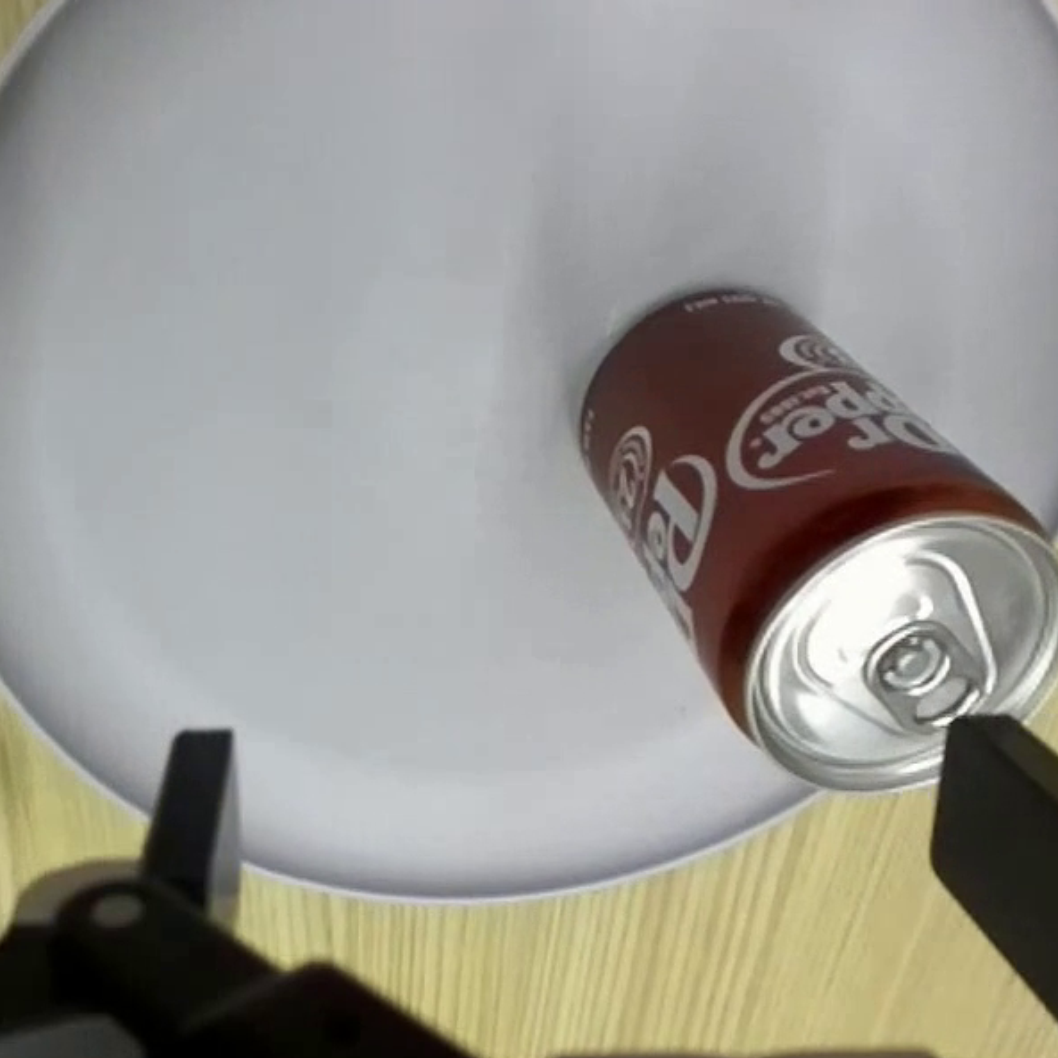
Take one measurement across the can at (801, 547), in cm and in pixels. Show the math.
Real size: about 5.3 cm
Opposite edges: (698, 651), (927, 423)
Size in the image = sqrt((927 - 698)^2 + (651 - 423)^2) = 323 px
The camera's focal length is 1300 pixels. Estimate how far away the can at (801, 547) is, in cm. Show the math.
Distance = focal length * real size / size in the image = 1300 * 5.3 / 323 = 21.3 cm
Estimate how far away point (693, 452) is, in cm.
23.7
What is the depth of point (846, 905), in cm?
39.5
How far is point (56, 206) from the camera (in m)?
0.260
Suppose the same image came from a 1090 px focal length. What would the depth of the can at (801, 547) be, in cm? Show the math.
Distance = focal length * real size / size in the image = 1090 * 5.3 / 323 = 17.9 cm
